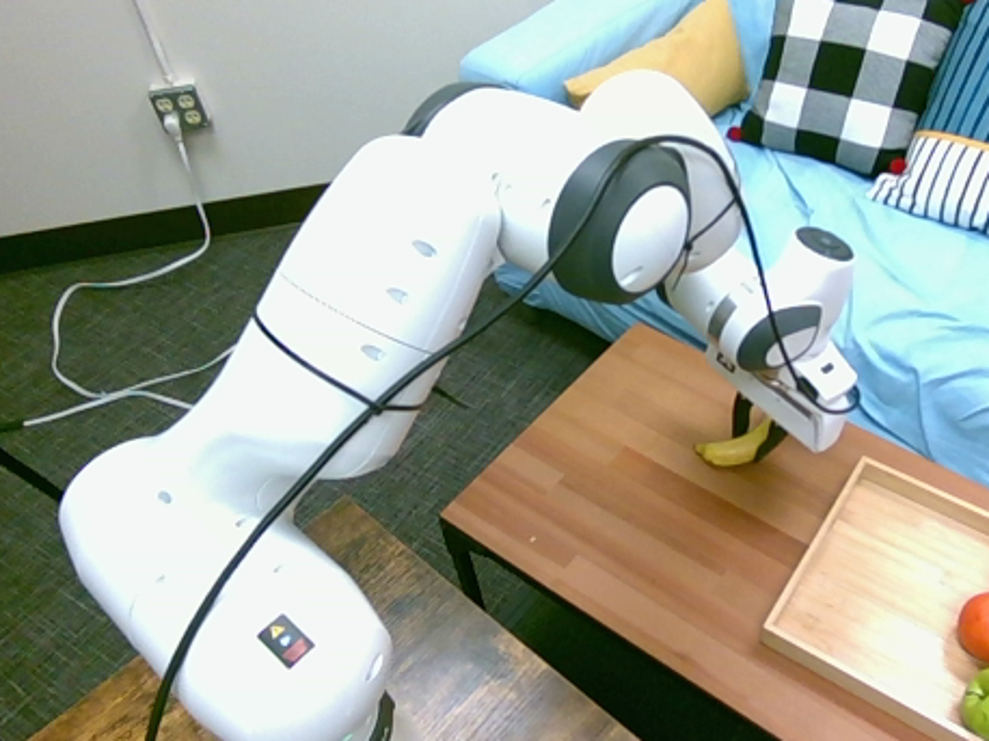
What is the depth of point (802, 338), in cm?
91.2
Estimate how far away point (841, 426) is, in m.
1.042
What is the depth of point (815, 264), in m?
0.906
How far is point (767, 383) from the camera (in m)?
1.070
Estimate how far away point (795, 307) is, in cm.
89.9
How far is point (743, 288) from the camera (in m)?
0.906
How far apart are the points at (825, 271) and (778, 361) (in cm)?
10.7
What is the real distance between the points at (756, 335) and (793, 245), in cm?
11.4
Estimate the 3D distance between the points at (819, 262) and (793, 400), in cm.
20.7
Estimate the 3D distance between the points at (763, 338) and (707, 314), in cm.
7.0
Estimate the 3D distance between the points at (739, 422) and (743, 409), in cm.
2.6
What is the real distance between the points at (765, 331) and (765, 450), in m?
0.292
